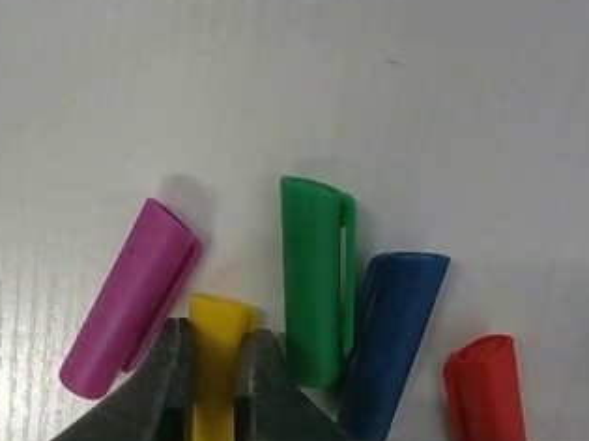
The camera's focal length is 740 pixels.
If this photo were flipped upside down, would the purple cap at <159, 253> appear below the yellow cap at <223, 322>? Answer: yes
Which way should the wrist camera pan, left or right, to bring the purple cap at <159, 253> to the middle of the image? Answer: left
